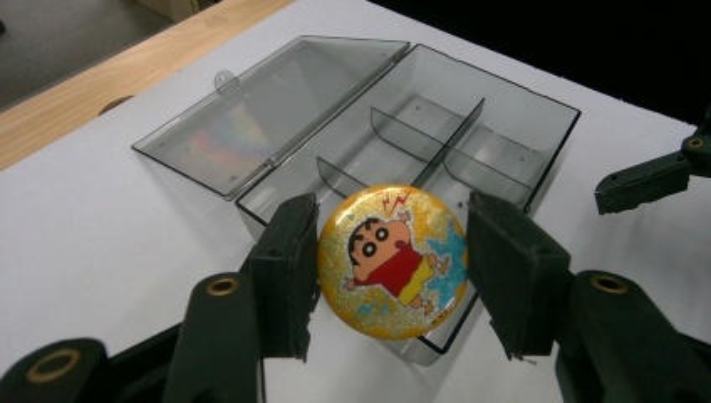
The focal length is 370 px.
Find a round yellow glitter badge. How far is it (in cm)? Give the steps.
Pixel: (391, 240)
Opposite edges: (392, 185), (392, 338)
Size in the image = 338 - 185 = 153 px
Physical size ≈ 3.7 cm
Depth = focal length * physical size / size in the image = 370 * 3.7 / 153 = 8.9 cm
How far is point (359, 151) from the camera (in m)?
0.26
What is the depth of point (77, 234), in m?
0.22
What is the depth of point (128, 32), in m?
1.38
